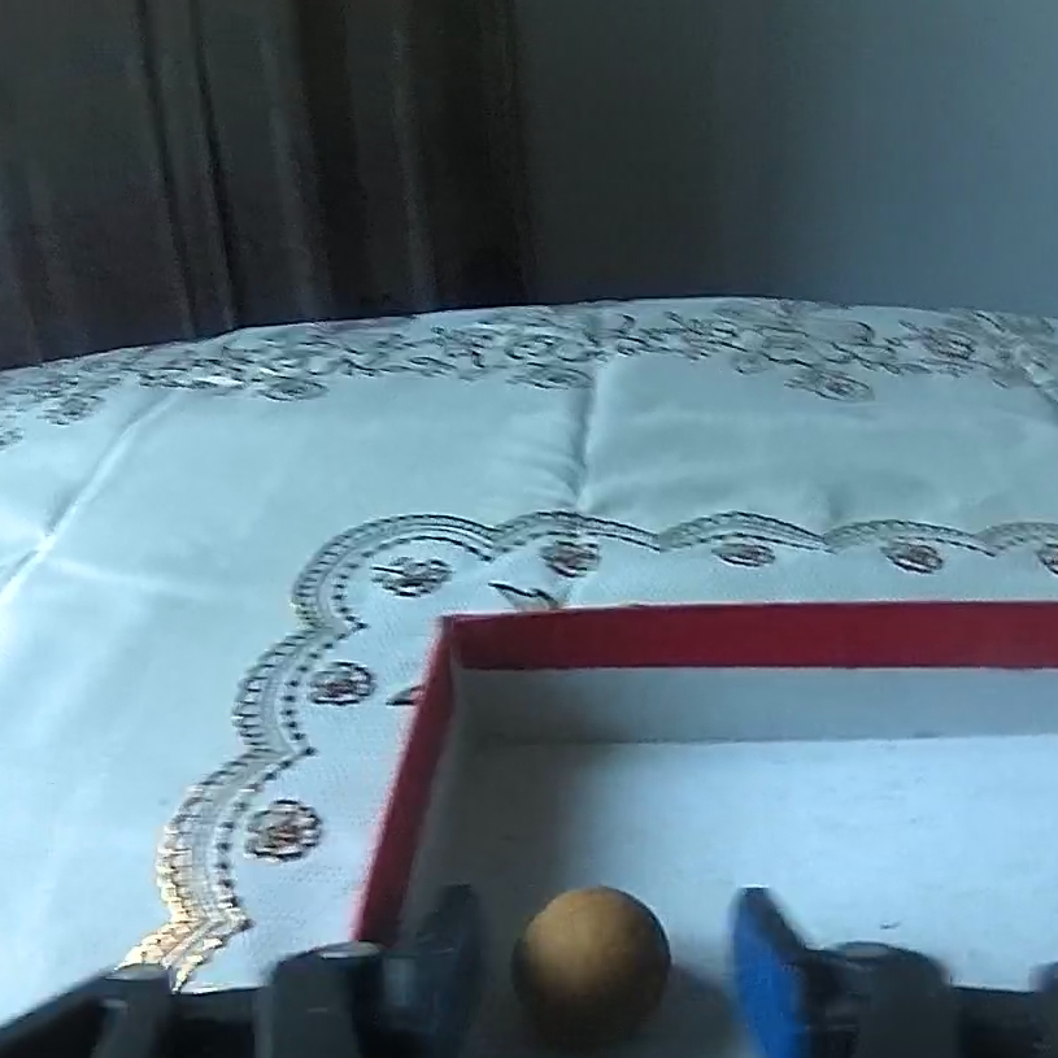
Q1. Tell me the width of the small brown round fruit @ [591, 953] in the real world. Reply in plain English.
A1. The small brown round fruit @ [591, 953]: about 1.1 in.

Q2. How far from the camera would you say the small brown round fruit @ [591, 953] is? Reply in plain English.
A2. Approximately 6.0 in.

